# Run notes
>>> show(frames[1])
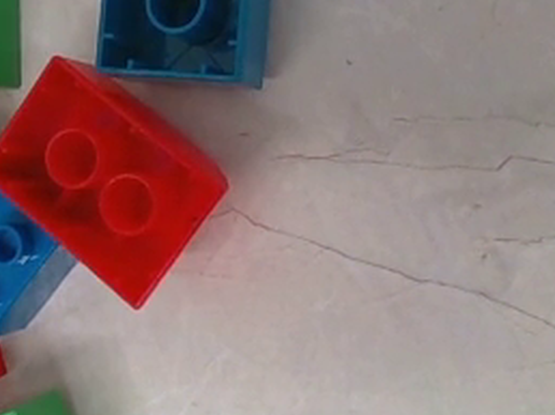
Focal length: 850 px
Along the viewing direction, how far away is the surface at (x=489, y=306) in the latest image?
Approximately 181 millimetres

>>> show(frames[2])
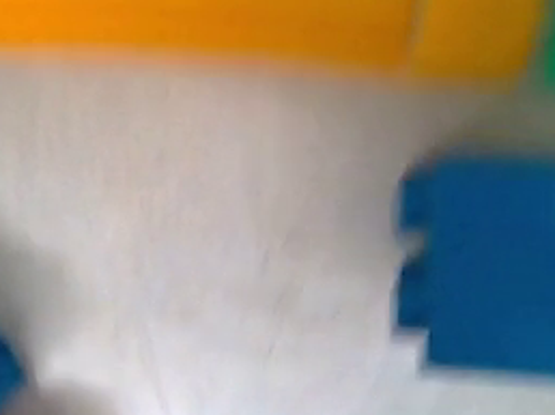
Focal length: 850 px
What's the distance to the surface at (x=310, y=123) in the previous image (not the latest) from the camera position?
Approximately 189 millimetres

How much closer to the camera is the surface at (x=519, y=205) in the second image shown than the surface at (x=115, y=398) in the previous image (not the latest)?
82 millimetres

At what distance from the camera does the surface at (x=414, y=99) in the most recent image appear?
Approximately 153 millimetres

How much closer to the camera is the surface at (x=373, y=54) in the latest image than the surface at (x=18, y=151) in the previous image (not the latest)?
66 millimetres

